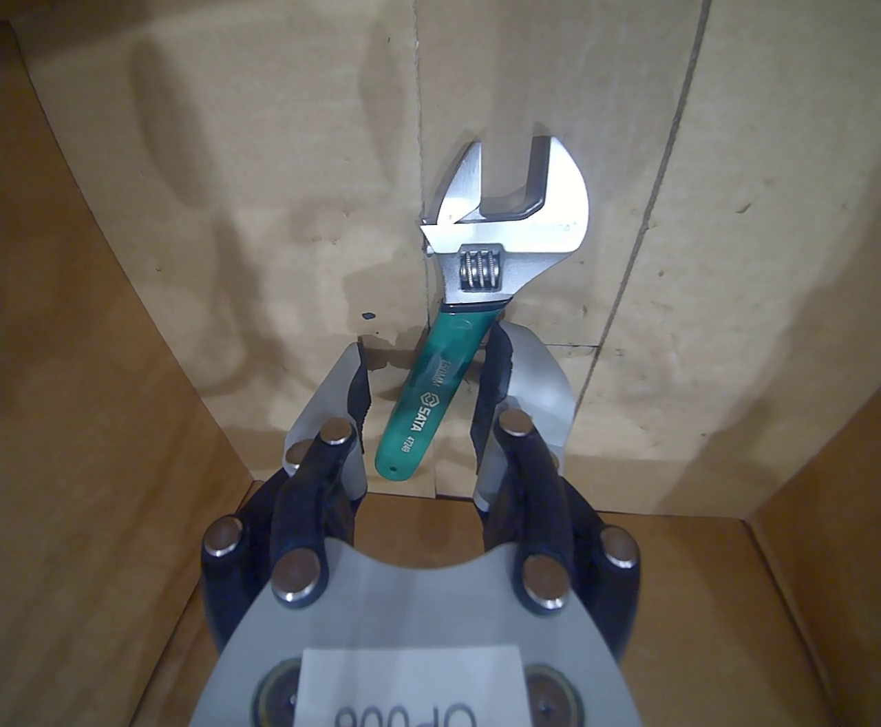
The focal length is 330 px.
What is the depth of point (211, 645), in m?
0.14
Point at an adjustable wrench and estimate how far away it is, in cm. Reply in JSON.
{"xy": [497, 255], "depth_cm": 9.2}
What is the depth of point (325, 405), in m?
0.10
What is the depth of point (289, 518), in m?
0.07
